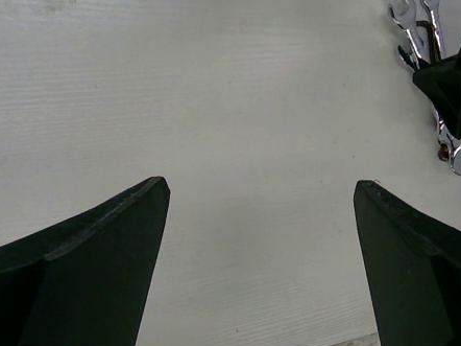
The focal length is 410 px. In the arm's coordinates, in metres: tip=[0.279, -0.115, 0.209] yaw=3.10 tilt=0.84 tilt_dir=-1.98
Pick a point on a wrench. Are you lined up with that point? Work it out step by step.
Wrench: pixel (430, 0)
Spot straight below the gripper: (181, 134)
Error right in the picture ≈ 0.230 m
Error up in the picture ≈ 0.122 m
Picture right, in the arm's axes = (cos(yaw), sin(yaw)) = (cos(3.10), sin(3.10)) = (-0.999, 0.042)
Picture up, in the arm's axes = (-sin(yaw), cos(yaw)) = (-0.042, -0.999)
Move = error right × picture right + error up × picture up = 0.230 × (-0.999, 0.042) + 0.122 × (-0.042, -0.999) = (-0.235, -0.112) m
Target = tip + move = (0.279, -0.115) + (-0.235, -0.112) = (0.044, -0.227) m
Length of the move = √((-0.235)² + (-0.112)²) = 0.260 m
Lined up (within 0.02 m)? 0.260 ≥ 0.02, so no
